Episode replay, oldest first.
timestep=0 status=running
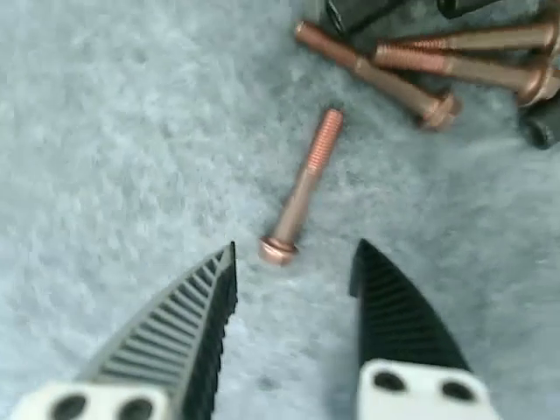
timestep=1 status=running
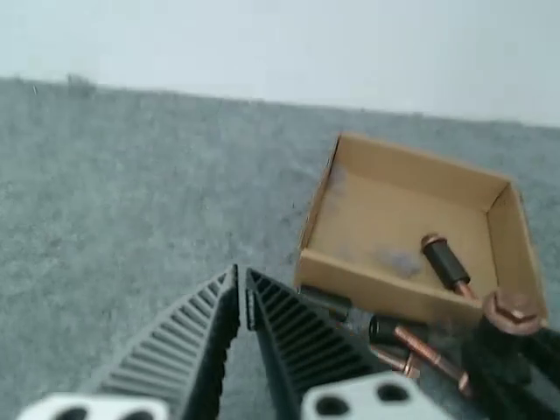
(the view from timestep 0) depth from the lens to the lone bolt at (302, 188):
7.3 in
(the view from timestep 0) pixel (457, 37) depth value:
6.2 in
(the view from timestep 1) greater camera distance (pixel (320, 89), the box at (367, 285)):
pixel (320, 89)
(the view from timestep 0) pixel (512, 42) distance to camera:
6.1 in
